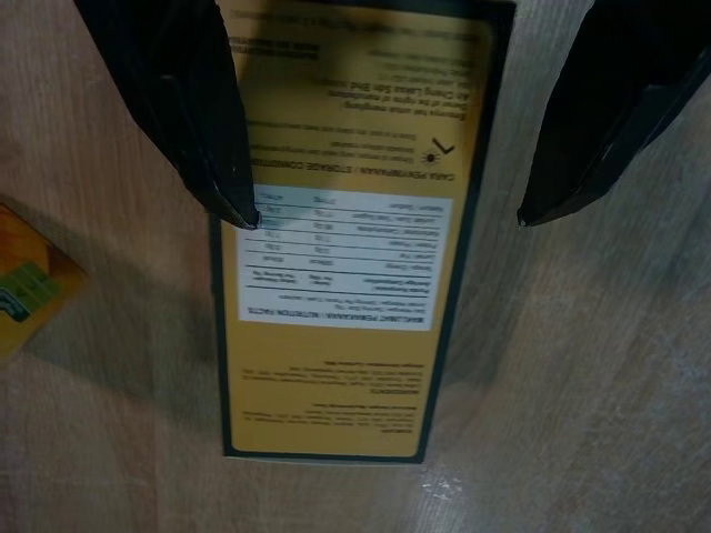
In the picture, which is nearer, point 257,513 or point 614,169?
point 614,169

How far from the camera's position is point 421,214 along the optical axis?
0.13m

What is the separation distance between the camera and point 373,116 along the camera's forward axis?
0.375ft

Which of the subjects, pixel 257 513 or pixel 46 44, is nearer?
pixel 46 44

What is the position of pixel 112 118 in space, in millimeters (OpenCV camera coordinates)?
(-100, -64, 180)

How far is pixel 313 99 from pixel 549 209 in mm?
63

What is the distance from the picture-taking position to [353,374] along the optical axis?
0.491 ft

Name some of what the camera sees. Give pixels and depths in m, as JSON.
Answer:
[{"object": "carton", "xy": [350, 239], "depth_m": 0.129}]

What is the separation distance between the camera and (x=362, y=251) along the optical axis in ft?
0.43

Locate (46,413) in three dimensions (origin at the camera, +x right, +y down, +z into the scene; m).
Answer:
(-0.175, 0.080, 0.247)

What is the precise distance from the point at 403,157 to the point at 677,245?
0.558 ft

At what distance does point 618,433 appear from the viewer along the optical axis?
0.26m

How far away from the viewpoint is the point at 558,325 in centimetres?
22.7

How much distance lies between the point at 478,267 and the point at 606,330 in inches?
3.19

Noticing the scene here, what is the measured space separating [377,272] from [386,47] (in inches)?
2.41

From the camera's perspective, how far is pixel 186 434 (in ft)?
0.83

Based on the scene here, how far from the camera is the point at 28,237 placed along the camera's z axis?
19.7cm
